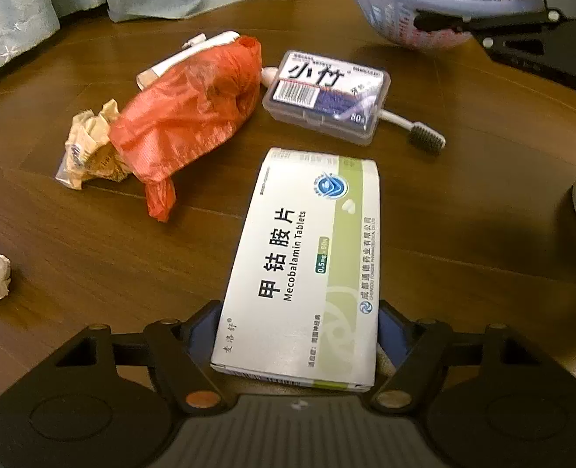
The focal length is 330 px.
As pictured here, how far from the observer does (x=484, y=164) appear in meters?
0.23

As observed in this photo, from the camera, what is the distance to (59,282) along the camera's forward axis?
178 mm

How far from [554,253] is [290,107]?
0.749 ft

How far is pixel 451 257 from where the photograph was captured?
18.5 cm

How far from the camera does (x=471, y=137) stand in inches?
9.73

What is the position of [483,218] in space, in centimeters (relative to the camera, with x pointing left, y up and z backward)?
(-13.8, 1.0, -20.1)

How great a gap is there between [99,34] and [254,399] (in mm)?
613

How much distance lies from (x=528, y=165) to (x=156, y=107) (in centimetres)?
30.3

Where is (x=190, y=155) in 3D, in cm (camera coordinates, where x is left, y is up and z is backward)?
(5.8, 4.6, -18.3)

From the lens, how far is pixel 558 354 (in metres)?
0.14

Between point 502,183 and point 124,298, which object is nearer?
point 124,298

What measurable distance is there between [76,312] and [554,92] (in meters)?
0.60

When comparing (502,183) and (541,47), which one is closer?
(541,47)

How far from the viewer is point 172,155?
0.575ft

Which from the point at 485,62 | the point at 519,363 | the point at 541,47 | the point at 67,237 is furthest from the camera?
the point at 485,62

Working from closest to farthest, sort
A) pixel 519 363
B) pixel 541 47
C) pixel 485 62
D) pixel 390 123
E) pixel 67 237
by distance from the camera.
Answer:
pixel 519 363
pixel 541 47
pixel 67 237
pixel 390 123
pixel 485 62

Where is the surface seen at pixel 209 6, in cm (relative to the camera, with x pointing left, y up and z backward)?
(13.0, 36.4, -41.9)

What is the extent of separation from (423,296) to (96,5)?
71.1cm

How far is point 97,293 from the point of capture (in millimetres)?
175

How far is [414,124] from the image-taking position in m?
0.23

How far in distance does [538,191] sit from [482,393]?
0.806ft

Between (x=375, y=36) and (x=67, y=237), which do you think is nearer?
(x=67, y=237)

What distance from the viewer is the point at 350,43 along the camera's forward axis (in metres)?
0.34
